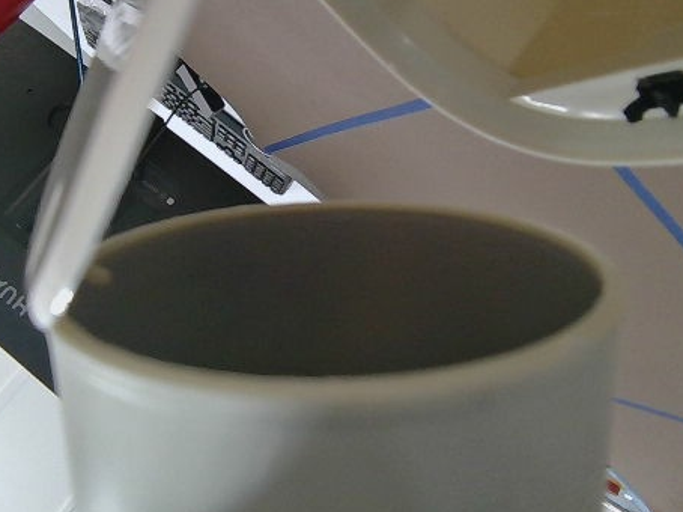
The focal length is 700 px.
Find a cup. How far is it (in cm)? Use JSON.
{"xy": [271, 440], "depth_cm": 7.3}
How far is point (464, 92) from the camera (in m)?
0.186
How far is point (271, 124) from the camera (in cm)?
70.0
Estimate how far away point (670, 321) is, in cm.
49.5
